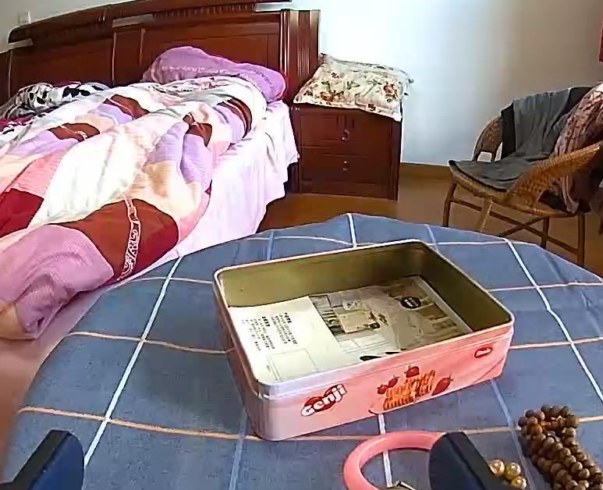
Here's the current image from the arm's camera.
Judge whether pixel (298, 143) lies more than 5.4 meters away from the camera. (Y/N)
N
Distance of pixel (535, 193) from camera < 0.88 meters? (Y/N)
N
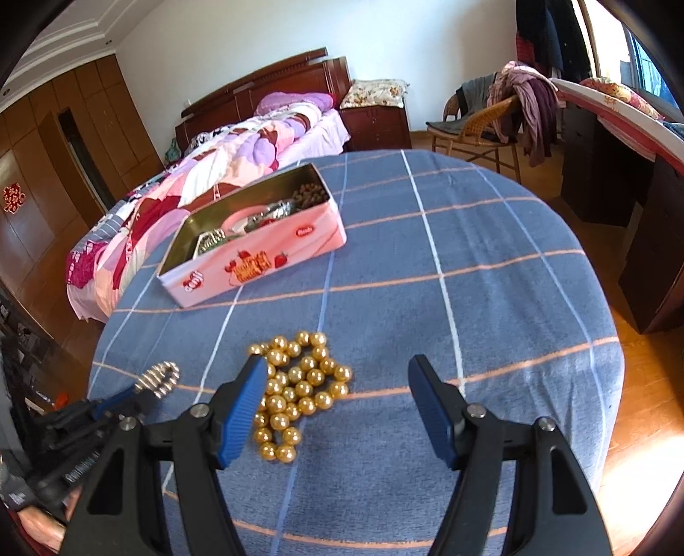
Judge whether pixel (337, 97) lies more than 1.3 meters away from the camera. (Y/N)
Y
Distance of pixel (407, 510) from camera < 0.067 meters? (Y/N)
N
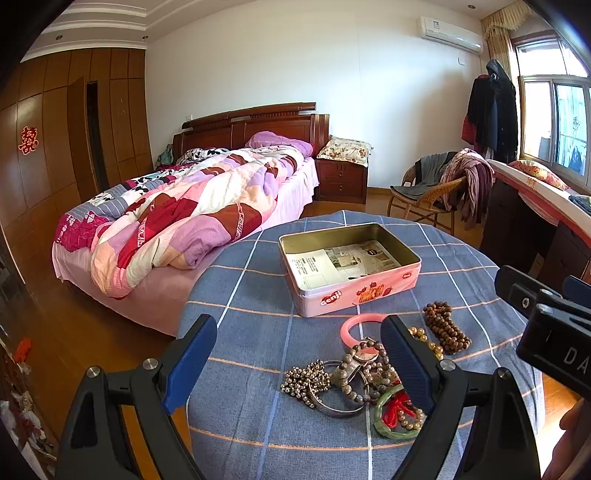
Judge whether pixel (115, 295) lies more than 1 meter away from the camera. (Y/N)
N
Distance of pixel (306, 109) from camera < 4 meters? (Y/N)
Y
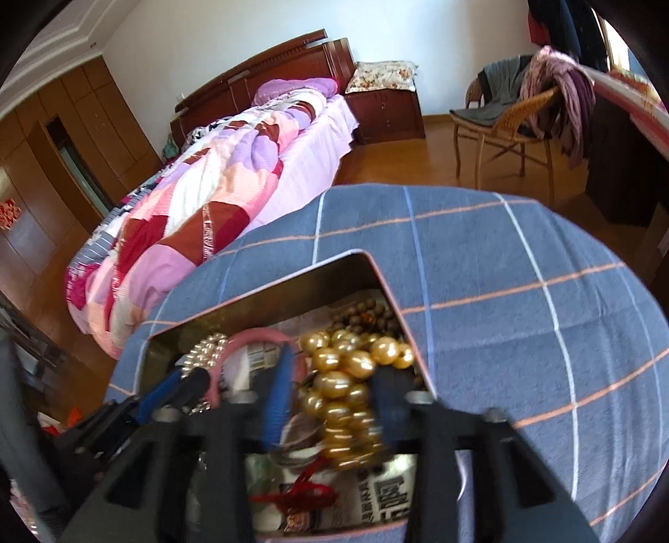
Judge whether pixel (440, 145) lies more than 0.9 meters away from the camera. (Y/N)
Y
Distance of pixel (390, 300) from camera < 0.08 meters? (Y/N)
N
